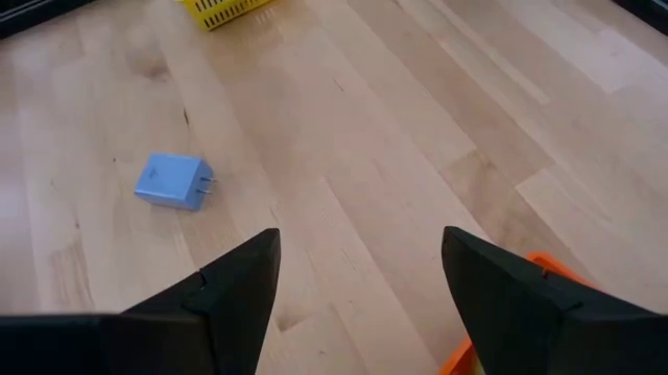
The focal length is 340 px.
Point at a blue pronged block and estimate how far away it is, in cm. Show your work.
Pixel: (177, 175)
Opposite edges: (141, 174), (209, 187)
Span in the image = √((209 − 141)² + (187 − 174)²) = 69 px
Real span ≈ 6.2 cm
Depth = focal length × real span / span in the image = 340 × 6.2 / 69 = 30.6 cm
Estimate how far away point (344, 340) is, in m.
0.263
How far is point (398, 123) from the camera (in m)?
0.341
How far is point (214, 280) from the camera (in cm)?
7.0
